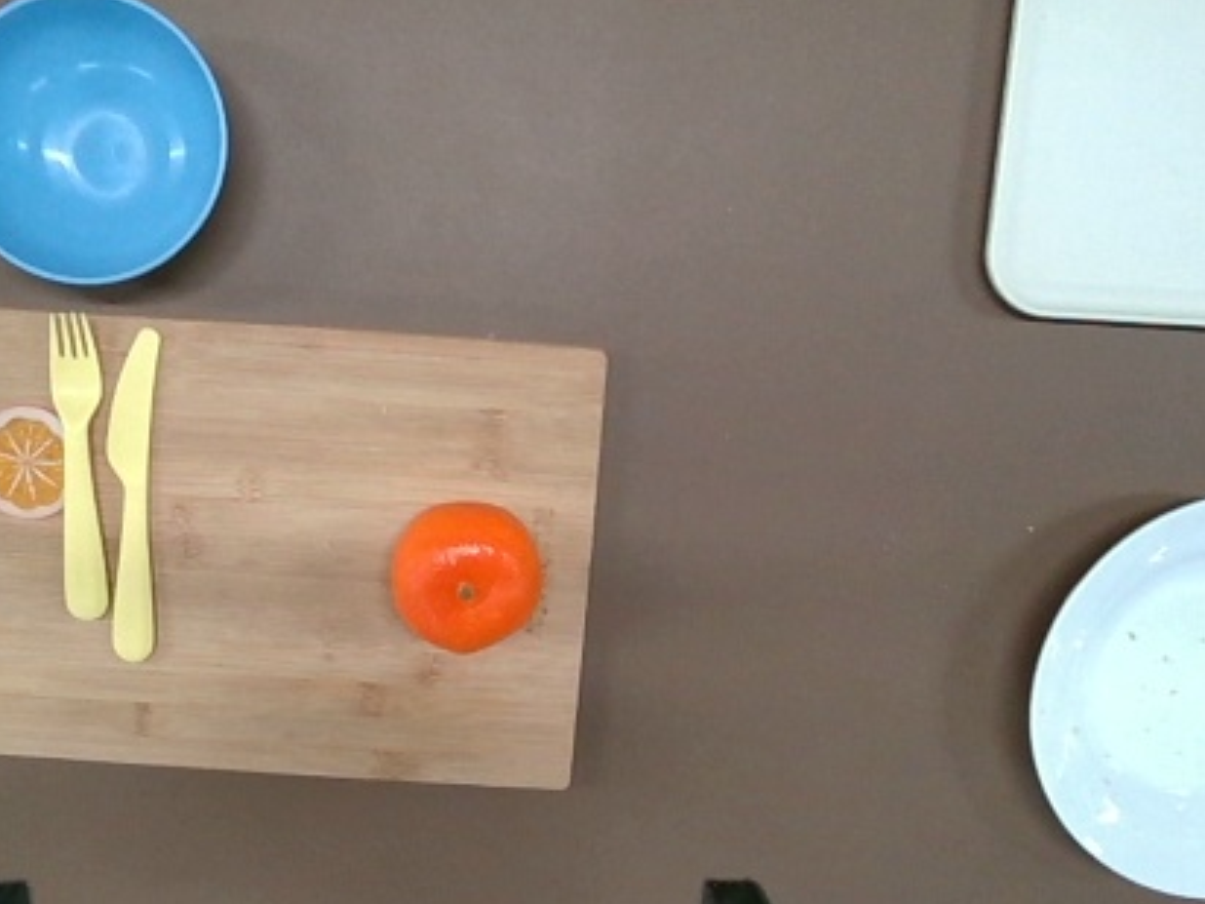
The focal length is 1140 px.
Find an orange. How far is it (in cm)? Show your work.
Position in the image: (469, 566)
Endpoints: (393, 576), (542, 576)
Apparent size = 542 - 393 = 149 px
Actual size: about 7.1 cm
Distance = focal length * actual size / apparent size = 1140 * 7.1 / 149 = 54.3 cm
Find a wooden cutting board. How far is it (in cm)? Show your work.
Position in the image: (299, 437)
Endpoints: (257, 771), (285, 328)
Apparent size = sqrt((285 - 257)^2 + (771 - 328)^2) = 444 px
Actual size: about 23.6 cm
Distance = focal length * actual size / apparent size = 1140 * 23.6 / 444 = 60.6 cm
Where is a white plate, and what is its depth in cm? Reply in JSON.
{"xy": [1203, 668], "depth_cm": 61.6}
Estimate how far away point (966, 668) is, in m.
0.616
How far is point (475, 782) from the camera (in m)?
0.610
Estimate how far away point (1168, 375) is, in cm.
59.5
